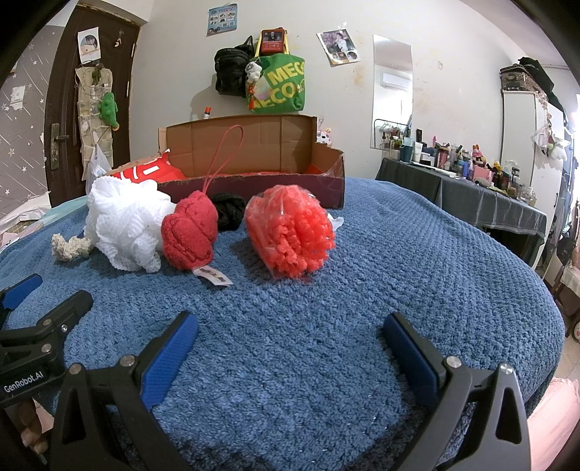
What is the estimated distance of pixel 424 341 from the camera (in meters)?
0.074

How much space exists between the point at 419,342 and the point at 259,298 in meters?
0.087

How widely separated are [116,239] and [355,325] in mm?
161

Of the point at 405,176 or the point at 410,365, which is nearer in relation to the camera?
the point at 410,365

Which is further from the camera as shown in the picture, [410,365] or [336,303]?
[336,303]

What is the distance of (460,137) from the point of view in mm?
1155

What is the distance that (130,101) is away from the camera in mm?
1054

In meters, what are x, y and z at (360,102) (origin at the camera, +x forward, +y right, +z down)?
(1.129, 0.444, -0.946)

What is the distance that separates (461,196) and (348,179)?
2.119 feet

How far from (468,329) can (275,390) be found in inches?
4.40

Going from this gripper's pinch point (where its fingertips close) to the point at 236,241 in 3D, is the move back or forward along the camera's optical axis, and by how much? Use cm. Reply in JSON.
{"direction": "forward", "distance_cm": 6.0}

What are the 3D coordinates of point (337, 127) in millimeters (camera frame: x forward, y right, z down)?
(1219, 294, -781)

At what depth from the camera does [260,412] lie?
0.064 m

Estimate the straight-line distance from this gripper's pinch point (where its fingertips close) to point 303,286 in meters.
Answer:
0.018

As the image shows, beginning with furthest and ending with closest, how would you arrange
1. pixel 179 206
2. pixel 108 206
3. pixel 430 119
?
pixel 430 119 > pixel 179 206 > pixel 108 206

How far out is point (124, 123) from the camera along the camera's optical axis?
107.9cm

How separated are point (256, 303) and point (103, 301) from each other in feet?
0.354

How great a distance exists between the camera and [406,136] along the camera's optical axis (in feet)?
3.983

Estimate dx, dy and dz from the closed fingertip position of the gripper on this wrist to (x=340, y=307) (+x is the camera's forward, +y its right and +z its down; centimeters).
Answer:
(-1.1, 2.6, -0.6)

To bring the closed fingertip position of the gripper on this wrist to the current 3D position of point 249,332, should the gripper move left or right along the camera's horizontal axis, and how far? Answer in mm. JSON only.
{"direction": "left", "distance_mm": 21}

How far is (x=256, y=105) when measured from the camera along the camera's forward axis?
40.97 inches

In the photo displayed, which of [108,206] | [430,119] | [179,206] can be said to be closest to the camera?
[108,206]

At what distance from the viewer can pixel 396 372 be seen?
0.078 metres

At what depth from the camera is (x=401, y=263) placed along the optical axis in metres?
0.157

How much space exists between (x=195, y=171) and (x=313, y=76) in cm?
112.8

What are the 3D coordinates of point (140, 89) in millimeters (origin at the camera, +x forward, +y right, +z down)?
(1017, -1109, -1195)

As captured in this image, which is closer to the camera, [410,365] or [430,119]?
[410,365]
